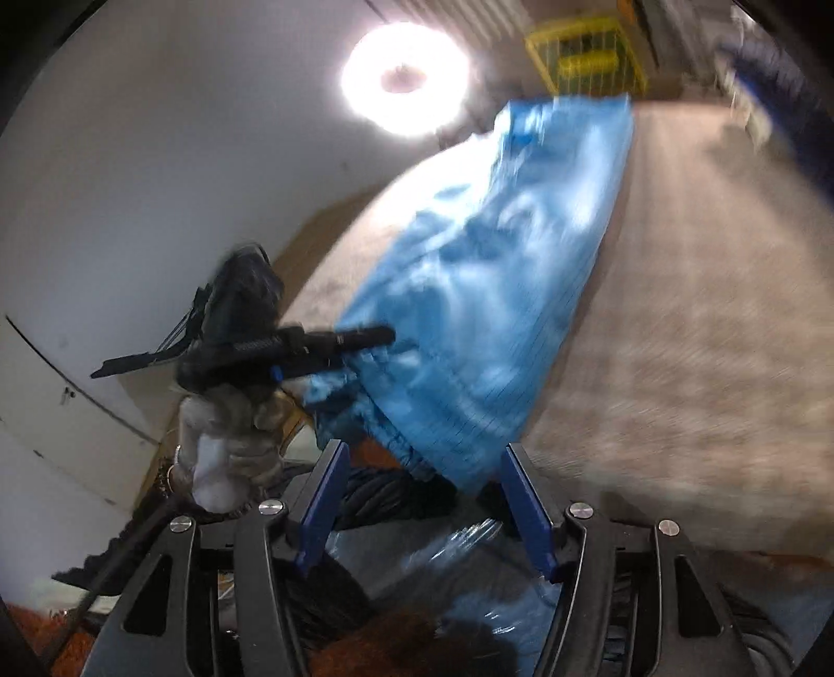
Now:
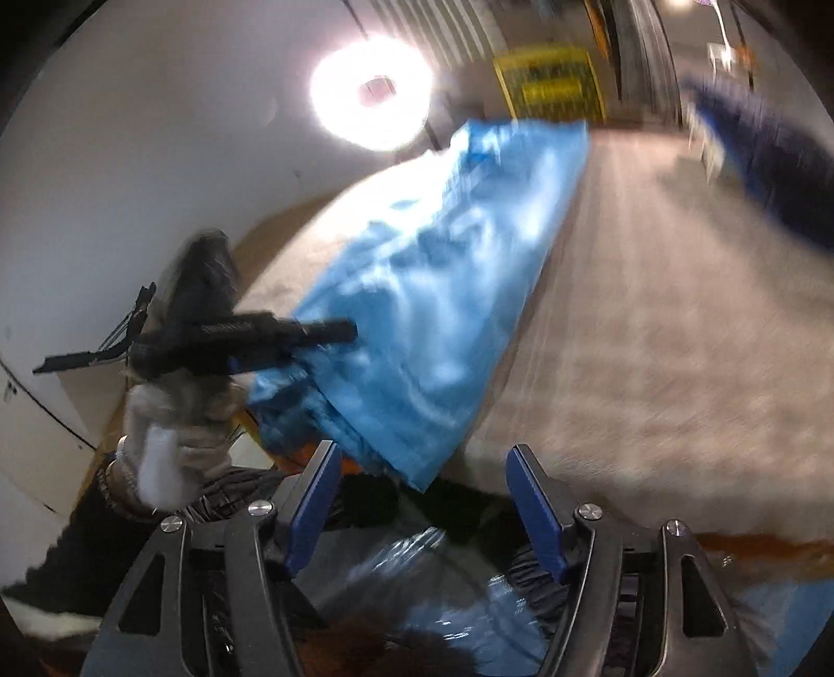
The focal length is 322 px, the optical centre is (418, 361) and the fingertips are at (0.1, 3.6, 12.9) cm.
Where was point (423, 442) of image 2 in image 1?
[473, 450]
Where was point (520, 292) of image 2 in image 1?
[573, 285]
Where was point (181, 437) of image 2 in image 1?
[230, 447]
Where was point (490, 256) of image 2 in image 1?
[541, 245]
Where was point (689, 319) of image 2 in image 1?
[748, 314]
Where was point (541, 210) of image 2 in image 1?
[591, 191]
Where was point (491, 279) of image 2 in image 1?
[542, 271]
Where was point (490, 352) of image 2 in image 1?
[543, 352]
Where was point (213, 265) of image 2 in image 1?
[250, 281]
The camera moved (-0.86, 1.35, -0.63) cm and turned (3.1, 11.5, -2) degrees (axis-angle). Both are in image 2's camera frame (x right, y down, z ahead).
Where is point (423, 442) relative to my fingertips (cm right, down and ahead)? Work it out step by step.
Match in image 1: (473, 450)
Lens distortion: small
Without the rotation = (473, 450) rotated by (-3.1, -11.5, 2) degrees = (405, 469)
Shift in y = 469 - 442 = 27 px
Pixels from centre = 469 - 361 = 108 px
Depth = (focal length * move down - pixels from centre * move ahead) / shift = (322 * 1.35 - 108 * (-0.63)) / 27 = (434.7 - (-68.04)) / 27 = 502.74 / 27 = 18.6 cm
Right of the camera = (x - centre x) * depth / focal length = (423 - 418) * 18.6 / 322 = 0.3 cm
Down from the camera = (y - centre y) * depth / focal length = (442 - 361) * 18.6 / 322 = 4.7 cm
Offset = (right, down, depth) - fingertips = (0.3, 4.7, 18.6) - (0.1, 3.6, 12.9) = (0.2, 1.1, 5.7) cm
Would the fingertips close on that exact spot? no
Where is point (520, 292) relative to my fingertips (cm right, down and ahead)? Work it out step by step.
Match in image 1: (573, 285)
Lens distortion: too large to triangulate
Depth by eye: about 22.0 cm
Right of the camera: about 7.3 cm
Down from the camera: about -5.0 cm
Offset = (right, down, depth) - fingertips = (7.3, -5.0, 22.0) - (0.1, 3.6, 12.9) = (7.2, -8.6, 9.1) cm
Would the fingertips close on that exact spot? no
